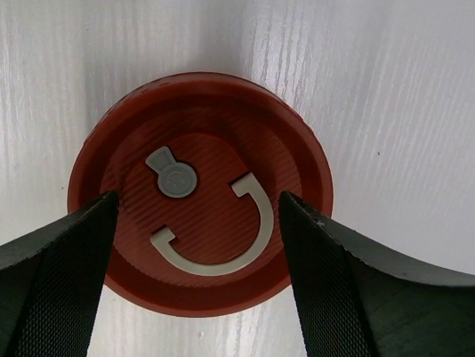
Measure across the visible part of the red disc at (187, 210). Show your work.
Actual size ≈ 11.6 cm
Edge pixels: (134, 302), (261, 87)
Size in the image = √((261 − 134)² + (302 − 87)²) = 250 px
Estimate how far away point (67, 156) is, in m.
0.156
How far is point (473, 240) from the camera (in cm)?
18.6
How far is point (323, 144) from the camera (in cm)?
16.2
